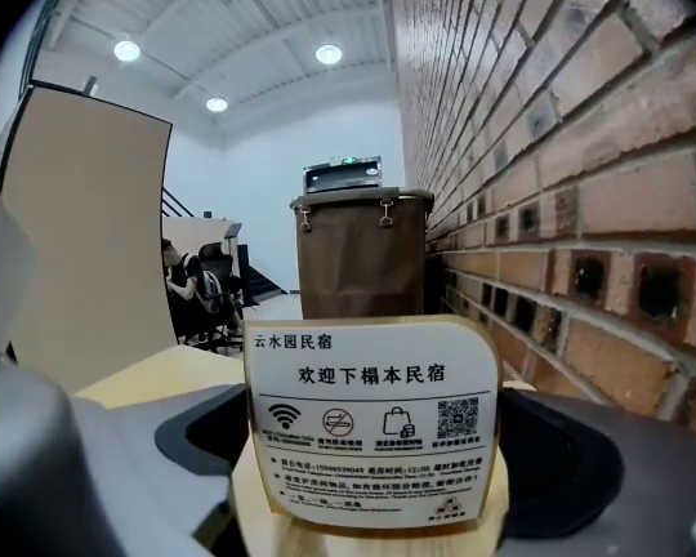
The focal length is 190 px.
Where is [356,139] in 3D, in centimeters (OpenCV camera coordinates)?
(14.1, -353.8, 444.0)

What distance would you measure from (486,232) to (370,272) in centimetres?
28.6

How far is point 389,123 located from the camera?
13.688ft

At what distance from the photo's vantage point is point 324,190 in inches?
192.14

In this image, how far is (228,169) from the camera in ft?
17.972

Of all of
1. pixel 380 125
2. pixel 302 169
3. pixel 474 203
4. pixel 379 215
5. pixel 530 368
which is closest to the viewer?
pixel 530 368

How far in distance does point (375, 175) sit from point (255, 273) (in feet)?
13.209

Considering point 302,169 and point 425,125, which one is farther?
point 302,169

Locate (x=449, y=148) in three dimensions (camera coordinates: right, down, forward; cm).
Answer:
(31.2, -42.5, 51.6)

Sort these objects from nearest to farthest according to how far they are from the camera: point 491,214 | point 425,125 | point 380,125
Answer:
point 491,214 < point 425,125 < point 380,125

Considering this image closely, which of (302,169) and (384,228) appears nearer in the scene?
(384,228)

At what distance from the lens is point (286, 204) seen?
5100mm

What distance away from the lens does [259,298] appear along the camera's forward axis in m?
4.397

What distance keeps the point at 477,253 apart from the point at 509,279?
143mm

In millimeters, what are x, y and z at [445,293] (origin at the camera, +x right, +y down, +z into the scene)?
(351, 50, 645)

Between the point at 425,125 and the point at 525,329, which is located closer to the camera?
the point at 525,329

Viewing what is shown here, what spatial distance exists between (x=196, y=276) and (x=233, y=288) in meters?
0.569

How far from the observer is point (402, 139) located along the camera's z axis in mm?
4104

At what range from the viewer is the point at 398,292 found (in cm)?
48.9

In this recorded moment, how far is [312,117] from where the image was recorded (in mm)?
4625

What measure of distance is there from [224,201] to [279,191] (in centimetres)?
207.4

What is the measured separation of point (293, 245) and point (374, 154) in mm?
3114

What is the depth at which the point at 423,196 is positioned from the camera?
459 millimetres
